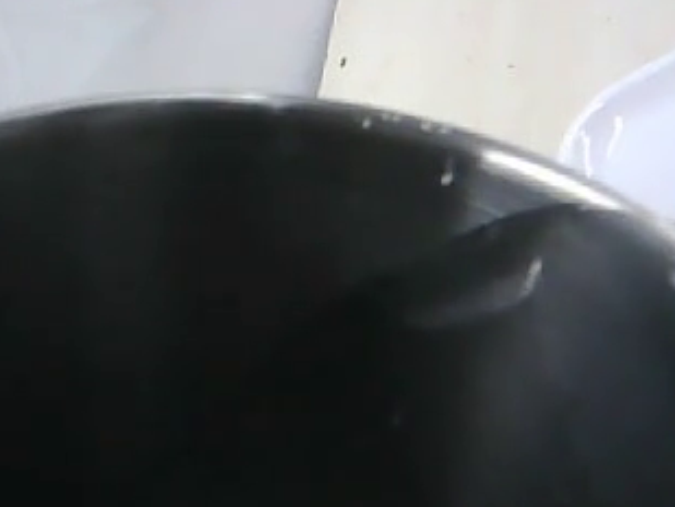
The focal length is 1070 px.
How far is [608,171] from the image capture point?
17.21 inches

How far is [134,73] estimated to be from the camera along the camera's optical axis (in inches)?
24.10

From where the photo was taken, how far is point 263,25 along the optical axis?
0.702 m

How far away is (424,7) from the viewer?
2.087ft

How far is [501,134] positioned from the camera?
1.687 ft

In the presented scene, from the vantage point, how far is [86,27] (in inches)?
23.67

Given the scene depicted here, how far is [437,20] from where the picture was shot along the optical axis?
61.5cm

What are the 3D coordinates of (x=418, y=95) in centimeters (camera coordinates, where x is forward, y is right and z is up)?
(59.4, 4.4, 8.7)

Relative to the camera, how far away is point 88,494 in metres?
0.133

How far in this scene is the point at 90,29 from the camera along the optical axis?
60.3 cm
